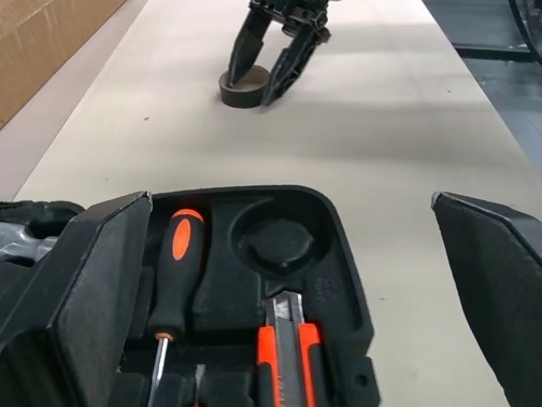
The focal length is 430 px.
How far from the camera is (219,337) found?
20.1 cm

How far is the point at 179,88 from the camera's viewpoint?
41.5 cm

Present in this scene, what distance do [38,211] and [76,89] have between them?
0.229 m

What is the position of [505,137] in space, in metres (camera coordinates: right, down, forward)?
(0.173, -0.049, 0.315)

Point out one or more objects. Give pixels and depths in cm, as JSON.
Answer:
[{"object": "small brownish tape roll", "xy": [243, 88], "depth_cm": 37.9}, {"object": "red-and-black utility knife", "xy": [283, 350], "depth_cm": 18.5}]

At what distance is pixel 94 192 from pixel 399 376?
0.778 feet

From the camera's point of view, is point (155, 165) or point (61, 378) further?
point (155, 165)

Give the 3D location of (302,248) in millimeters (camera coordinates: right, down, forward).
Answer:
(17, 24, 232)

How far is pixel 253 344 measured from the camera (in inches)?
7.87

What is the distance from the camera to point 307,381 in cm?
17.3

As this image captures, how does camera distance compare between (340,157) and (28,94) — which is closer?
(340,157)

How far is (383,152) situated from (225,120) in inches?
5.37

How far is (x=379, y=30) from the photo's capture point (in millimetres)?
469

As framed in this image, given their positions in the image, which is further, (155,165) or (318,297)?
(155,165)

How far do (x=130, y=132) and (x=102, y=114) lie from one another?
1.98 inches

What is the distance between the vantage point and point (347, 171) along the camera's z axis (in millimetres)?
300

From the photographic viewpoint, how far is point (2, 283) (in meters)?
0.221

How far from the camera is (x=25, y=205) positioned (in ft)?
0.855
